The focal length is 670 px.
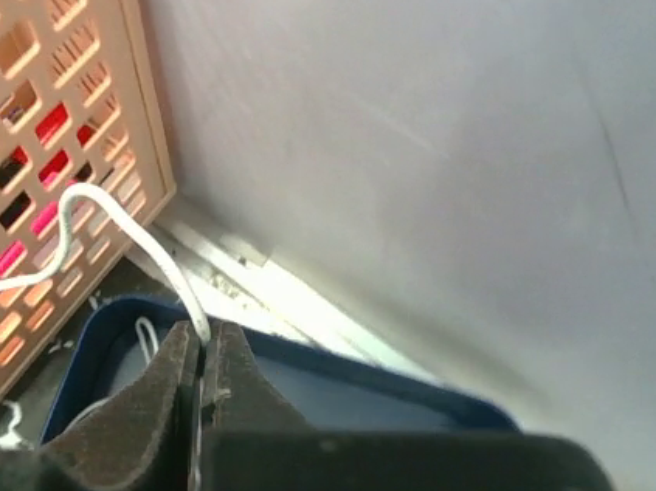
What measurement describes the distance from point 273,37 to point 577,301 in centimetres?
12.1

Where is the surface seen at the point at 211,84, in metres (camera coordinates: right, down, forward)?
(-0.042, -0.058, 0.240)

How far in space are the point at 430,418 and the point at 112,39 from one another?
0.217 metres

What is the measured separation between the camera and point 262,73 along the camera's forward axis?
215 millimetres

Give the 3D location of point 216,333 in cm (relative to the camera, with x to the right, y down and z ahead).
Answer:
(-2.2, 1.7, 13.1)

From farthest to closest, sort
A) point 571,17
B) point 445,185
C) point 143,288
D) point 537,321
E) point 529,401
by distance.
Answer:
point 143,288 → point 529,401 → point 537,321 → point 445,185 → point 571,17

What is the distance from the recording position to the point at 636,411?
9.99 inches

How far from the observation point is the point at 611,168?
6.31 inches

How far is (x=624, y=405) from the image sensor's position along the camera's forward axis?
255mm

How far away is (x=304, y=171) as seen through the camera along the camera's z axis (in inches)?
9.98

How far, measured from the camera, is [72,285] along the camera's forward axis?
0.300 m

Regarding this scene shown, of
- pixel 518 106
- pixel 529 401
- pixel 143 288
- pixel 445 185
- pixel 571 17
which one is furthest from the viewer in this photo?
pixel 143 288

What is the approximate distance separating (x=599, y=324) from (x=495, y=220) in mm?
49

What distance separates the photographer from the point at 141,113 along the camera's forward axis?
0.262 metres

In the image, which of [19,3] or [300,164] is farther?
[300,164]

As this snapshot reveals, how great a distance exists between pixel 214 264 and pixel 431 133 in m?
0.197

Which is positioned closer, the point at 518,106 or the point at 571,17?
the point at 571,17

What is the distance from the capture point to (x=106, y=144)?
26.2cm

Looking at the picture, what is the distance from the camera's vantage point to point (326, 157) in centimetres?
23.5

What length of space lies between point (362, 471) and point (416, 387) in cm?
26.8

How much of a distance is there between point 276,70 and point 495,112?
73 millimetres

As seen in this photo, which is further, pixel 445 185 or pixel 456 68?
pixel 445 185

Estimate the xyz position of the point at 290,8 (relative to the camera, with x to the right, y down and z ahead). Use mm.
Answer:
(-10, -63, 179)
